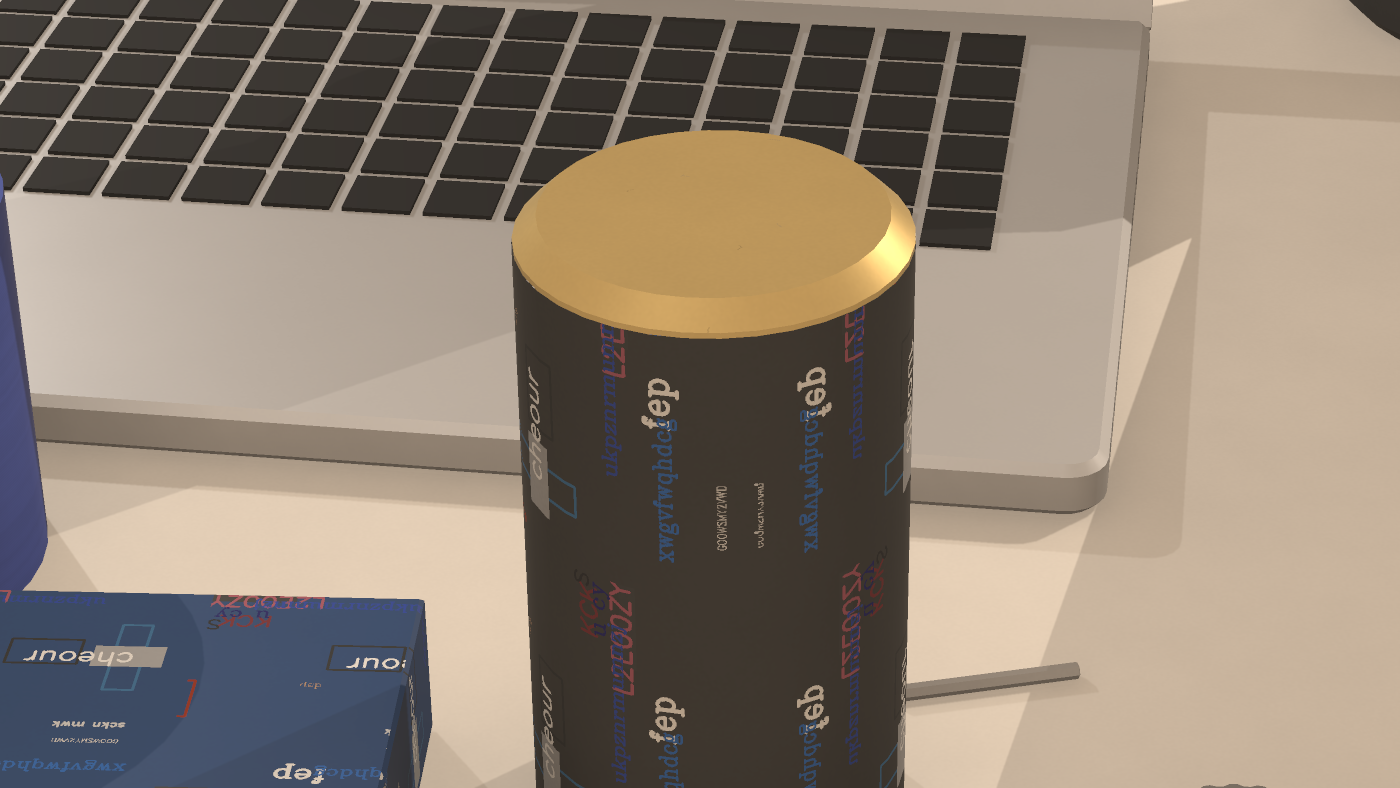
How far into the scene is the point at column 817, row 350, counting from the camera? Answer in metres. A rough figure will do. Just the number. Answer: 0.55
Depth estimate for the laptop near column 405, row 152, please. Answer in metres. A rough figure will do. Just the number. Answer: 0.83
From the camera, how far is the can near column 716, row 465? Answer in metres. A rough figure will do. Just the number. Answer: 0.56
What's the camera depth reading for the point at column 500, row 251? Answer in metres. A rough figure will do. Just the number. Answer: 0.79
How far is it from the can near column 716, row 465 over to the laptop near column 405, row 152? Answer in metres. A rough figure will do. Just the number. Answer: 0.29
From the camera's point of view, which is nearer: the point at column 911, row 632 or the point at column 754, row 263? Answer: point at column 754, row 263
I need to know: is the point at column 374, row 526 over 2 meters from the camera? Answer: No
